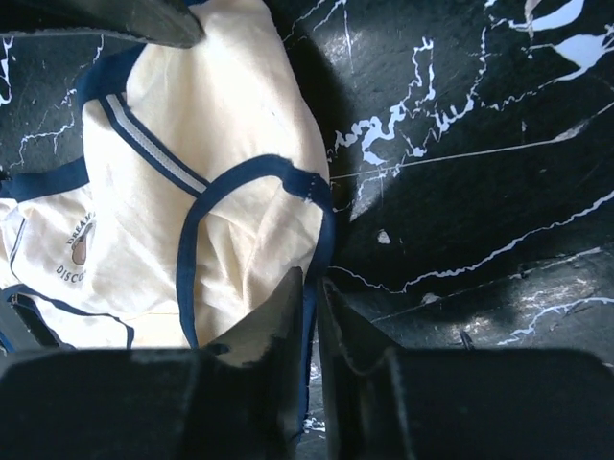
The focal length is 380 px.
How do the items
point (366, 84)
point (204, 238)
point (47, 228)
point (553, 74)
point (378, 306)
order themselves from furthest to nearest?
point (47, 228) > point (204, 238) > point (378, 306) > point (366, 84) > point (553, 74)

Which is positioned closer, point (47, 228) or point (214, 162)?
point (214, 162)

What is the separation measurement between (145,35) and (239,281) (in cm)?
10.0

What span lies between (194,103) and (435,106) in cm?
8.4

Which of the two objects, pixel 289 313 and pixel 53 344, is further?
pixel 53 344

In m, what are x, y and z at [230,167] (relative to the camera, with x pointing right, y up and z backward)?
(-0.031, 0.026, -0.144)

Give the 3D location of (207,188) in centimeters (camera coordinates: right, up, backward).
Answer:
(-4.2, 1.8, -15.1)

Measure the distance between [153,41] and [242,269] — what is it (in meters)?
0.09

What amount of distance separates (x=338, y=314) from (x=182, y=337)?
12.9cm

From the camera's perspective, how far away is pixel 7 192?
22.9 centimetres

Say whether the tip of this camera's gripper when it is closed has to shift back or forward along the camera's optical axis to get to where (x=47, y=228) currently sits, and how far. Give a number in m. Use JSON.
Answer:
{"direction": "forward", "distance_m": 0.051}

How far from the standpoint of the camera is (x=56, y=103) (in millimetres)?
191

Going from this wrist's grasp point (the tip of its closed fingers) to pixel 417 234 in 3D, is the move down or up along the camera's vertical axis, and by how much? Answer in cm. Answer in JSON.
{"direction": "up", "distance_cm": 1.9}

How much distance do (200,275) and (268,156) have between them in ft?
0.23

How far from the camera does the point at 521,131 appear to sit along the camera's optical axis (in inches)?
3.99

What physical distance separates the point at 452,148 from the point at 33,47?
205 millimetres

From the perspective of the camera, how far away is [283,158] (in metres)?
0.13

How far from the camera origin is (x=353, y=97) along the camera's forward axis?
4.69 inches

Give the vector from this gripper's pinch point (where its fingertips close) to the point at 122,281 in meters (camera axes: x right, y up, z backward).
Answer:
(-0.086, -0.003, -0.024)

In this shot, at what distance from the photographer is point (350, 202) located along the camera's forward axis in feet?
0.44

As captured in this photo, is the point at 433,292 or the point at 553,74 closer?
the point at 553,74

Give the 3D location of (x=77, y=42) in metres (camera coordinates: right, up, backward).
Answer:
(-0.106, 0.087, -0.169)

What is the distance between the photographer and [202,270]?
0.17 metres

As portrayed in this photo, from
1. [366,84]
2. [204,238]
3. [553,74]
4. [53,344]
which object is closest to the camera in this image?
[553,74]

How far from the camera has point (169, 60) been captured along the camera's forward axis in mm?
128

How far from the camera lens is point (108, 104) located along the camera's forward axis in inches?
5.56

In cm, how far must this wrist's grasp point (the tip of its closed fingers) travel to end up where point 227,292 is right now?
4.3
